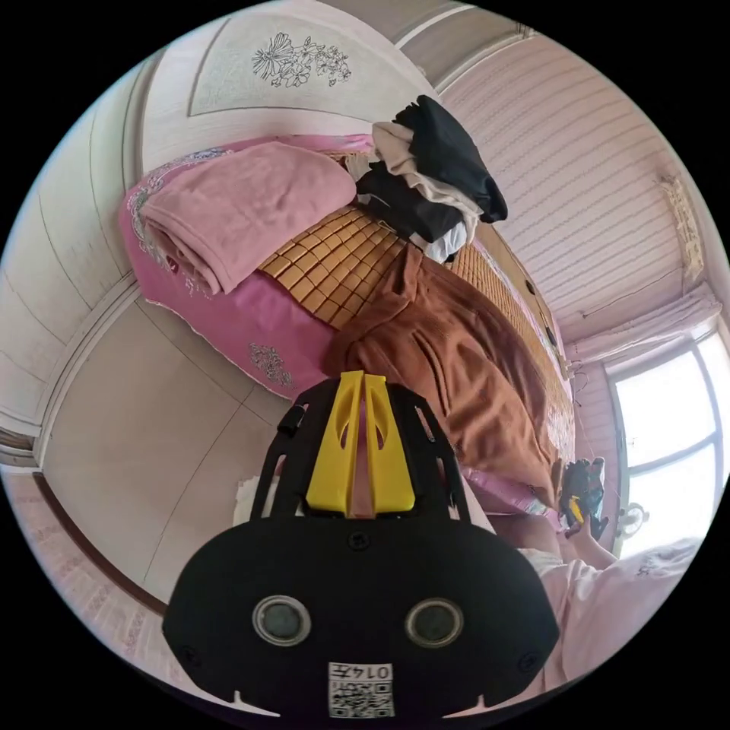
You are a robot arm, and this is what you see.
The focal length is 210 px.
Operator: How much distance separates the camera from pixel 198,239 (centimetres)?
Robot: 18.7cm
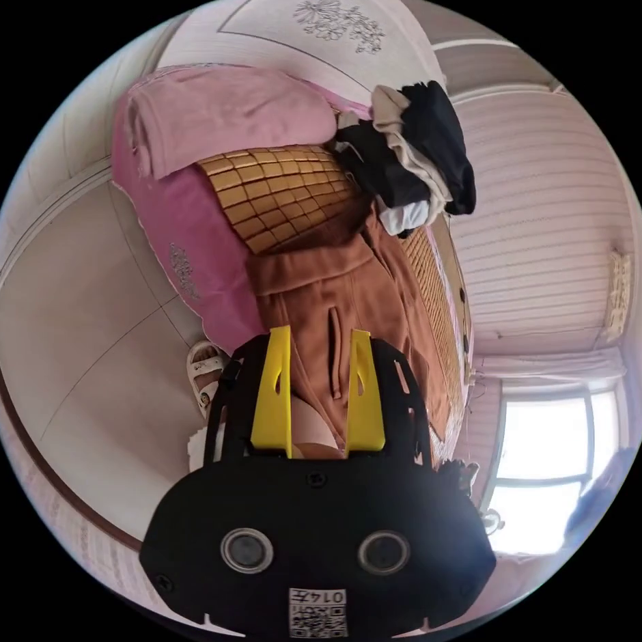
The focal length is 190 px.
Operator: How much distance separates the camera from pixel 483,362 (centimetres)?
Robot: 189.8cm
